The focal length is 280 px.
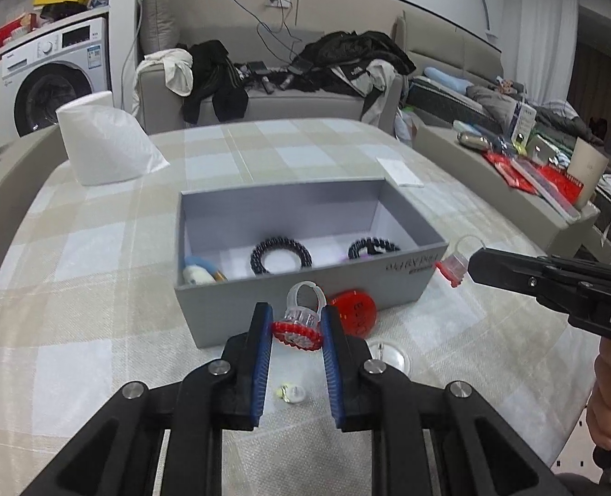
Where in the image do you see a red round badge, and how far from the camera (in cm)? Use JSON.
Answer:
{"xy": [352, 310], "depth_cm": 17.8}

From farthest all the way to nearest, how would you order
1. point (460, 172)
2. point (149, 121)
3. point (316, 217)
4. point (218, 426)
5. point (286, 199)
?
point (149, 121) → point (460, 172) → point (316, 217) → point (286, 199) → point (218, 426)

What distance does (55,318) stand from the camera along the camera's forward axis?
0.160 meters

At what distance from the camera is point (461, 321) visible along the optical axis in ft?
0.699

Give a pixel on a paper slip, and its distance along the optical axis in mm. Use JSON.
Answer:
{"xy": [400, 170], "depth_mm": 425}

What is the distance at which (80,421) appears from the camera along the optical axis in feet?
0.363

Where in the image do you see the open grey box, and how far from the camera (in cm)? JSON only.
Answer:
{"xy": [240, 306], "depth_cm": 15.5}

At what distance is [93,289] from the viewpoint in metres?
0.191

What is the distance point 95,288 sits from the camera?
19.2 centimetres

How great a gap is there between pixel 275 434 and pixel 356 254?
0.498ft

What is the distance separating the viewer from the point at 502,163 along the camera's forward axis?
0.397m

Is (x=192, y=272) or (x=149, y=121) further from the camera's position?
(x=149, y=121)

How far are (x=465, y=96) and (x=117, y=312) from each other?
7.138ft

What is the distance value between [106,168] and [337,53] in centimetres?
139.8

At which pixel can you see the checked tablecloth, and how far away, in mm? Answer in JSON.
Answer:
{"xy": [78, 299], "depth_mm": 180}

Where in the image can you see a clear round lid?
[389,359]

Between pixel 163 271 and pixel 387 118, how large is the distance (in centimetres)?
153.1

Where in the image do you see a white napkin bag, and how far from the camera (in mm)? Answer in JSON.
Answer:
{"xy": [108, 147], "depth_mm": 292}

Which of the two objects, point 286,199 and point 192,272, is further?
point 286,199

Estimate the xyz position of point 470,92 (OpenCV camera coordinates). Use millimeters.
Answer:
(1235, -1141, 1614)

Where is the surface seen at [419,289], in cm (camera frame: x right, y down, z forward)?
(9.2, 3.3, 21.3)

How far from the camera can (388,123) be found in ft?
4.805

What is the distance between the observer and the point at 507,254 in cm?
12.8
